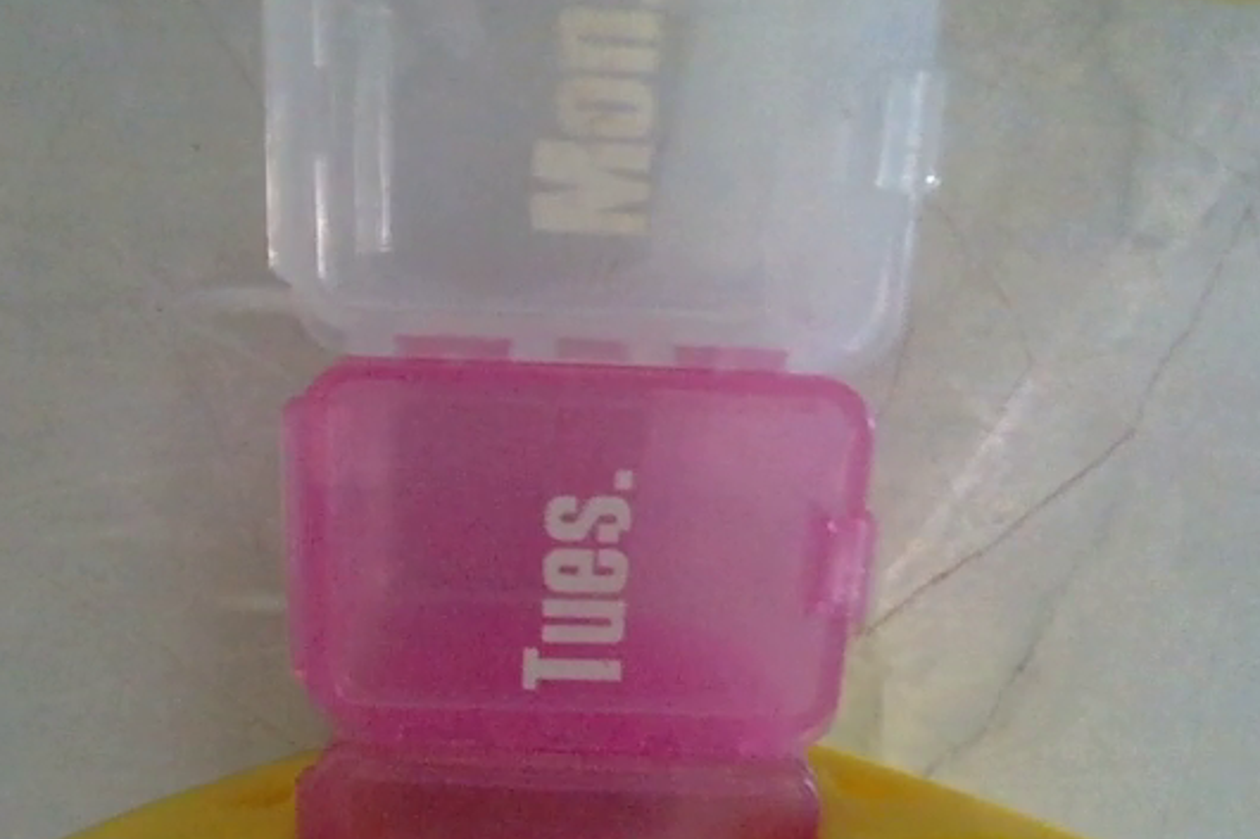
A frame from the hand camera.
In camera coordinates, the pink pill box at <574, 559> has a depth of 0.063m.
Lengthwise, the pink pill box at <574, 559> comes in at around 0.040m.
